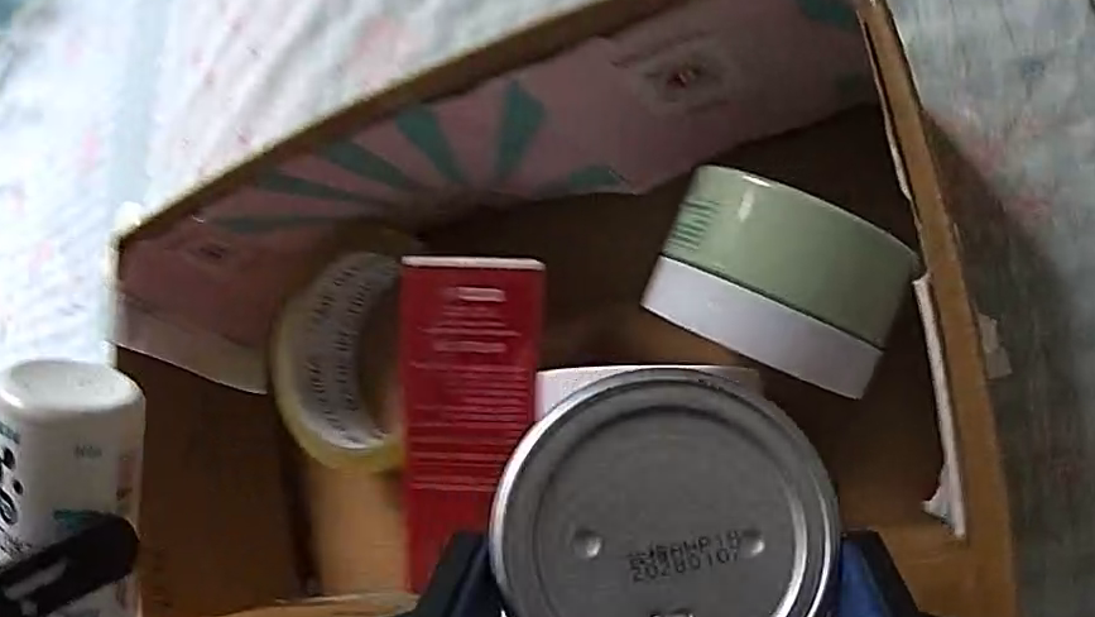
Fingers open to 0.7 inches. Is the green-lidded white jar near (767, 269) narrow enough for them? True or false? false
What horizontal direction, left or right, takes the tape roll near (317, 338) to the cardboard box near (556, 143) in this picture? right
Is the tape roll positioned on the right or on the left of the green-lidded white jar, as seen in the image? left
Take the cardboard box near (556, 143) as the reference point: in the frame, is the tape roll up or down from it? down
